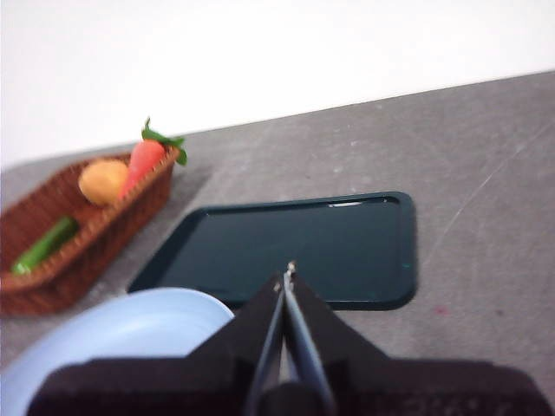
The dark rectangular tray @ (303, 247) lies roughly 25.4 cm from the fingertips.
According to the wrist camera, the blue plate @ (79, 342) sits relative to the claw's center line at 15.1 cm down.
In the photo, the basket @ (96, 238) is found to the left of the gripper.
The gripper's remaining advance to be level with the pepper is 28.0 cm.
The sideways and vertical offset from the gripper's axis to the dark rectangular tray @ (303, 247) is 1.8 cm right and 10.1 cm down.
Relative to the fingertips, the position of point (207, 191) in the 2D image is higher.
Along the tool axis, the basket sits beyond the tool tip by 25.0 cm.
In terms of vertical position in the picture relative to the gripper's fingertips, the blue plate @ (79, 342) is further down.
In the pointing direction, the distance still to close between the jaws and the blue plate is 15.9 cm.
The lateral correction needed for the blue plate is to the left.
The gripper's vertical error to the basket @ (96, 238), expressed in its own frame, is 9.9 cm down.
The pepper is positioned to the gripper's left.
